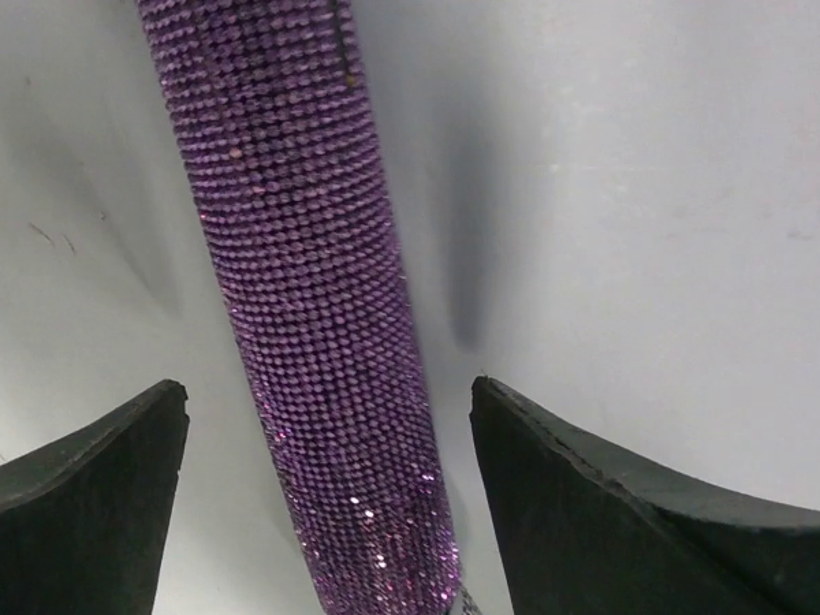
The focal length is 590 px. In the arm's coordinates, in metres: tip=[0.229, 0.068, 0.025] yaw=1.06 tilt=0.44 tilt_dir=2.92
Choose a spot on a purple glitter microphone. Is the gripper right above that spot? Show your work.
Purple glitter microphone: pixel (320, 265)
Spot straight below the gripper: (328, 389)
Gap right in the picture ≈ 0.002 m
Gap up in the picture ≈ 0.042 m
Picture right, in the arm's axes = (cos(yaw), sin(yaw)) = (cos(1.06), sin(1.06)) = (0.489, 0.872)
Picture up, in the arm's axes = (-sin(yaw), cos(yaw)) = (-0.872, 0.489)
Move = gap right × picture right + gap up × picture up = 0.002 × (0.489, 0.872) + 0.042 × (-0.872, 0.489) = (-0.036, 0.022) m
Target = tip + move = (0.229, 0.068) + (-0.036, 0.022) = (0.193, 0.090) m
Length of the move = √((-0.036)² + 0.022²) = 0.042 m
Lined up (within 0.02 m)? 0.042 ≥ 0.02, so no
